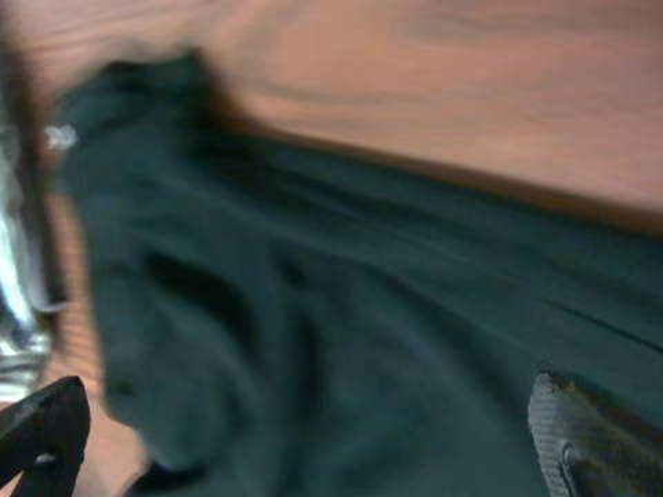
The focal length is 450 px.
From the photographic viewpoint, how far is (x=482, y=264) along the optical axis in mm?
206

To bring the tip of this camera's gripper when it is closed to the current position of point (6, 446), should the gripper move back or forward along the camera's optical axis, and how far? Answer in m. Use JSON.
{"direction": "back", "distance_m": 0.025}

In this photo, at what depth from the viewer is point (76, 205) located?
32.2 centimetres

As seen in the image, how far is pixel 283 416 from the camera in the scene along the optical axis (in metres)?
0.27

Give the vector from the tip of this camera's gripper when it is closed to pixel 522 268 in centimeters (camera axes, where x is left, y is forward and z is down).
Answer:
(-8.9, 10.7, -2.6)

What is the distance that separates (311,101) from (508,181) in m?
0.10

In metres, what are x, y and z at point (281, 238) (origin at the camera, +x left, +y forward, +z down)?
(0.029, 0.254, -0.006)

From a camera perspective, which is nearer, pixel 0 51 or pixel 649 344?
pixel 649 344

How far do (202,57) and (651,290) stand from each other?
9.93 inches

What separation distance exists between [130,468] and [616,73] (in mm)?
435

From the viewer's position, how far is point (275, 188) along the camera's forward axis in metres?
0.25

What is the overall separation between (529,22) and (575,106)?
0.04 metres

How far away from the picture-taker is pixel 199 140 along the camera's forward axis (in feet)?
0.86

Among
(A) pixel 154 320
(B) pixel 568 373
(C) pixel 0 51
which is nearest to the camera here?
(B) pixel 568 373

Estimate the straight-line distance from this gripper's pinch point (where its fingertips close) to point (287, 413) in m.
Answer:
0.18

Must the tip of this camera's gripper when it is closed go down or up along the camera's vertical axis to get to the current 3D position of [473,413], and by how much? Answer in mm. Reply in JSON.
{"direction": "down", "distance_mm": 46}

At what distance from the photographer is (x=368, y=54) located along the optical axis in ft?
0.70

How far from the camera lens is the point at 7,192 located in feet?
1.07

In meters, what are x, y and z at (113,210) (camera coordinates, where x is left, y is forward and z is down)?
(0.149, 0.297, -0.026)

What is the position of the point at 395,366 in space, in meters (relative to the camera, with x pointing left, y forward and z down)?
(-0.033, 0.237, 0.062)

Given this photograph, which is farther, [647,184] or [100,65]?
[100,65]

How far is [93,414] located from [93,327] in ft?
0.32

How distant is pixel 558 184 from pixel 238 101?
0.17 metres

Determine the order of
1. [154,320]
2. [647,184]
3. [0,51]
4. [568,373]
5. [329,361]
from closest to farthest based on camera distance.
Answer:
[647,184]
[568,373]
[329,361]
[154,320]
[0,51]

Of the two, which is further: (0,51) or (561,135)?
(0,51)

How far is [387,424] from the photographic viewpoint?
24.6 centimetres

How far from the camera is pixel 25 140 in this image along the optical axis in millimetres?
351
